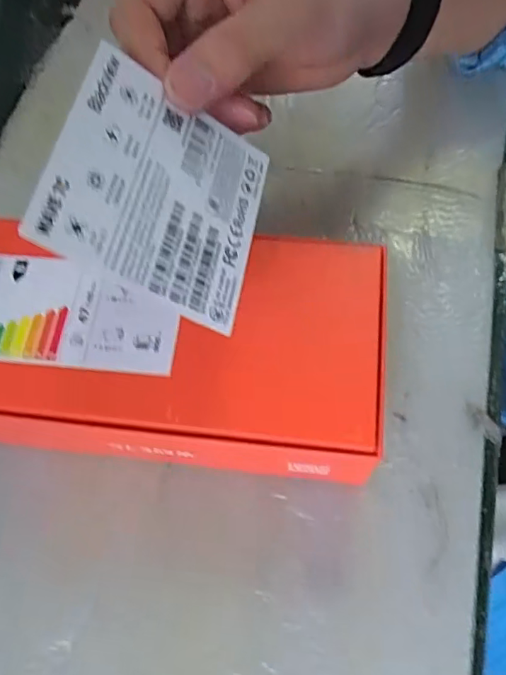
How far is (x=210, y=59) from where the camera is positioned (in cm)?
18.7

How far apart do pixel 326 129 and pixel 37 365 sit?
0.217 m

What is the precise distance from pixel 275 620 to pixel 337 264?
0.150 metres

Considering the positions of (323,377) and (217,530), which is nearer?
(323,377)

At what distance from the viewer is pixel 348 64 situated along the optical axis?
0.816ft

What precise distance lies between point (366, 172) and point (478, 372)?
133 millimetres

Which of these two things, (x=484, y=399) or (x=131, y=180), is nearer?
(x=131, y=180)

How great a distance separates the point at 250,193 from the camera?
20.0 centimetres

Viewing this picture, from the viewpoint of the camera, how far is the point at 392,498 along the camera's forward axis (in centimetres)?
23.9

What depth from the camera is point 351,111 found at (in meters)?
0.331

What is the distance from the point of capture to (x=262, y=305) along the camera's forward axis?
0.217 meters

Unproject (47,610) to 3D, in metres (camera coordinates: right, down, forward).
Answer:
(-0.088, 0.117, 0.228)

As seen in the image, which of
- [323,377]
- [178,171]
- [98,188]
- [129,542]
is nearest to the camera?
[98,188]

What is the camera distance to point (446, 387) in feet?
0.844

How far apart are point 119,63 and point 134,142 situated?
0.092 feet

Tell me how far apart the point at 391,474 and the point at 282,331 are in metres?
0.088

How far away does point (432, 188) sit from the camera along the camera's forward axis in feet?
1.008

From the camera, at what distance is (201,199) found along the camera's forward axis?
0.186 meters

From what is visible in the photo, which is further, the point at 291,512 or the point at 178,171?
the point at 291,512

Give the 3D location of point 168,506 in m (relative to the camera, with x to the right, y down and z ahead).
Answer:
(-0.038, 0.076, 0.240)

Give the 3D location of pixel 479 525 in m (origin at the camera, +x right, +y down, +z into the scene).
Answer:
(0.097, 0.081, 0.231)

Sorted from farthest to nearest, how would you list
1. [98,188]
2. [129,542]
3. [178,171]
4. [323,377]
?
[129,542] → [323,377] → [178,171] → [98,188]

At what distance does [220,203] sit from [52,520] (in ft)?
0.523
